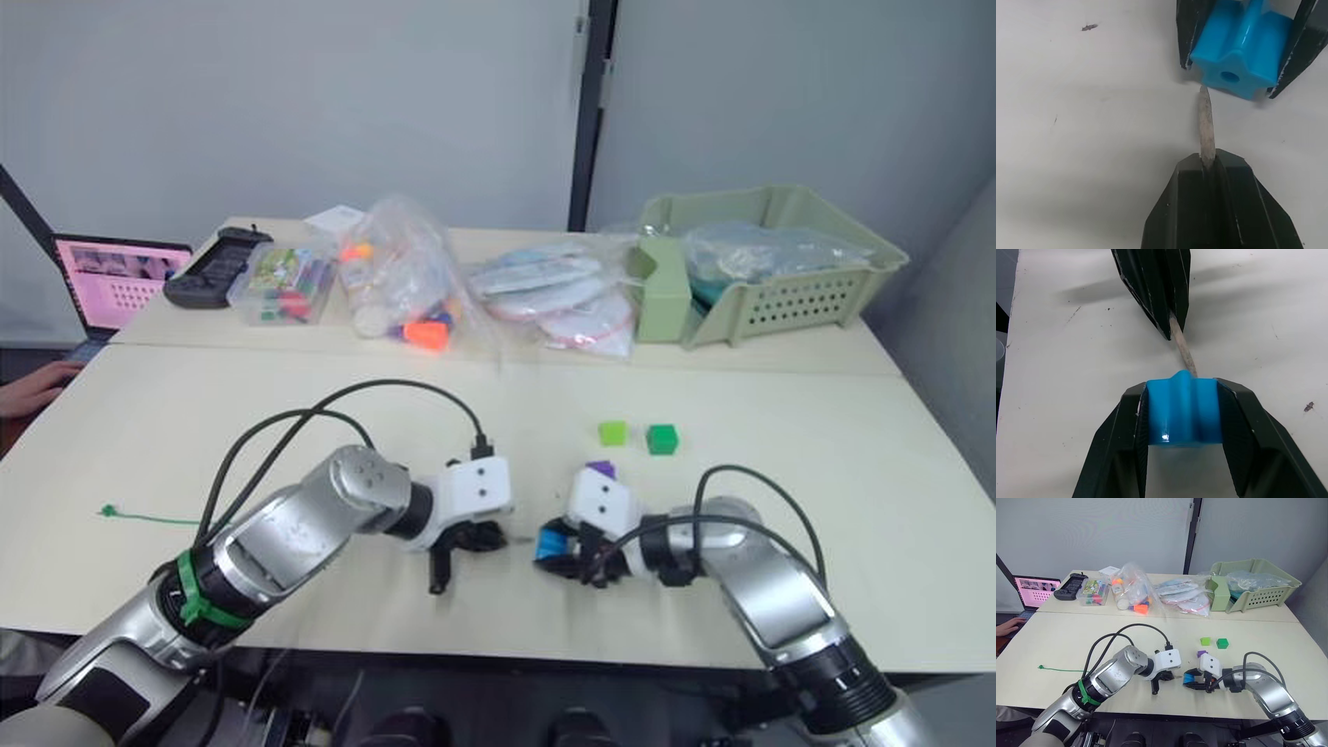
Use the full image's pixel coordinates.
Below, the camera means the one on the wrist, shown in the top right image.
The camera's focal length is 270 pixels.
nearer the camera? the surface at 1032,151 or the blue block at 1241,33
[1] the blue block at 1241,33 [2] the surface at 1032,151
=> 1
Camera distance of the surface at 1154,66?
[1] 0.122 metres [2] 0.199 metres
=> 1
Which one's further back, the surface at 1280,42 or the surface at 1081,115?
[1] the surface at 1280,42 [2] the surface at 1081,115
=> 2
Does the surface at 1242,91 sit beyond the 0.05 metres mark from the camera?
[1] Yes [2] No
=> 1
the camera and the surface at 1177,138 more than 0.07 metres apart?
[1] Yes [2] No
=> 1
